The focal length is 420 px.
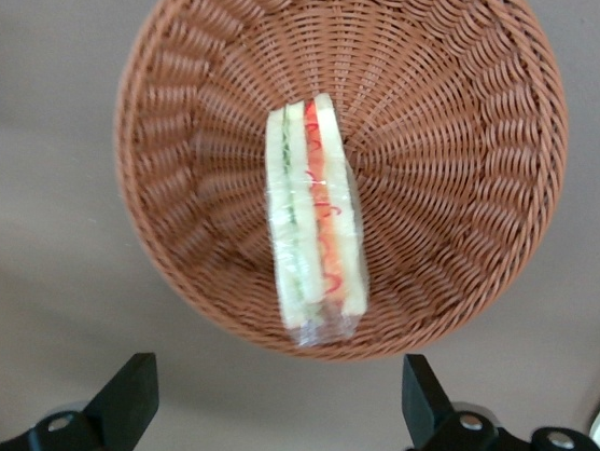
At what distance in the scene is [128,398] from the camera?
12.7 cm

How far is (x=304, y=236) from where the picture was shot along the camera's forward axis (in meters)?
0.24

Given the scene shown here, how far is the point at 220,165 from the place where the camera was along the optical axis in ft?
1.05

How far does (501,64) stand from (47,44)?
321 mm

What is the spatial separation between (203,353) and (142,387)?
0.27 metres

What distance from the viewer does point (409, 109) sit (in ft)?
0.97

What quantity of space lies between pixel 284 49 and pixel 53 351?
0.36 meters

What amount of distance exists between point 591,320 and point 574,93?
0.19 meters

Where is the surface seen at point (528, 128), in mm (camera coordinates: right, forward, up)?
(144, 257, 61)

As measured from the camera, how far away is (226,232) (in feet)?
1.12

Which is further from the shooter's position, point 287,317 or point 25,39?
point 25,39

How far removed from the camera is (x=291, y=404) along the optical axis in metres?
0.41

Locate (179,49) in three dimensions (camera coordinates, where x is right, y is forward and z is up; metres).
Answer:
(-0.078, 0.272, 0.114)

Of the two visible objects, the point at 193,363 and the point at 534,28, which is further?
the point at 193,363

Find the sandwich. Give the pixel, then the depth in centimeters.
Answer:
(314, 220), 24.5 centimeters

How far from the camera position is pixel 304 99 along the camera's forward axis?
30.0 cm

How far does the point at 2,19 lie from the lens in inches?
12.39

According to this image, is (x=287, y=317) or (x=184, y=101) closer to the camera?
(x=287, y=317)

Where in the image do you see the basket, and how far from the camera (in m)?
(451, 123), 0.293 m
